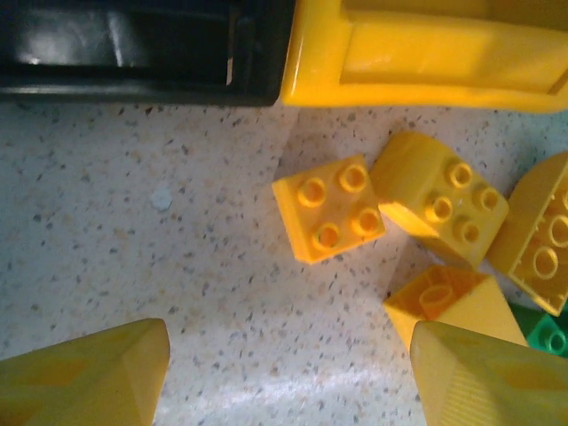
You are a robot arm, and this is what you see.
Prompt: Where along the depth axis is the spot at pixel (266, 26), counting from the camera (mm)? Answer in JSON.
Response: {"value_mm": 87}

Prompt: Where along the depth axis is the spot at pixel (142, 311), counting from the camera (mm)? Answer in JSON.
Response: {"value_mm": 123}

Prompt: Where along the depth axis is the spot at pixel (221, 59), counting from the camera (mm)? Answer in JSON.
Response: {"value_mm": 94}

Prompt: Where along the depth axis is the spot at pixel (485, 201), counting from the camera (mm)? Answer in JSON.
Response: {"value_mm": 139}

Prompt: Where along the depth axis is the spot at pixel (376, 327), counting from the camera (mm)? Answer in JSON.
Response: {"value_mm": 146}

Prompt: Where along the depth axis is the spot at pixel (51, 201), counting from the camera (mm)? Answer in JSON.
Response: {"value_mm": 116}

